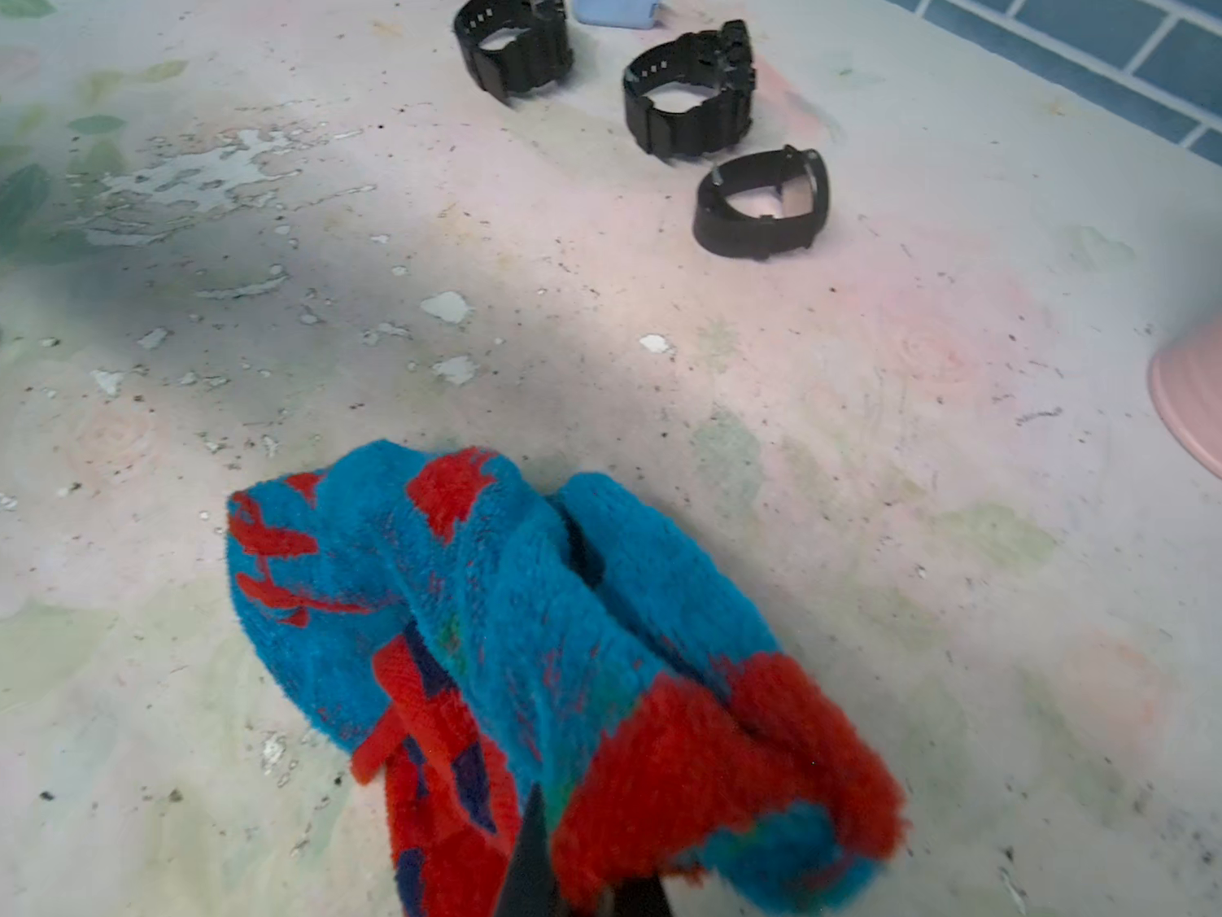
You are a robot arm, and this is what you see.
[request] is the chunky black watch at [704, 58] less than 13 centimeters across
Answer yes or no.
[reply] yes
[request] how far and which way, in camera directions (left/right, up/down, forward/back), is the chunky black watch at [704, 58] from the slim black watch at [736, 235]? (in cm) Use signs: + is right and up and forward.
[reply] [-0.4, +12.0, +5.1]
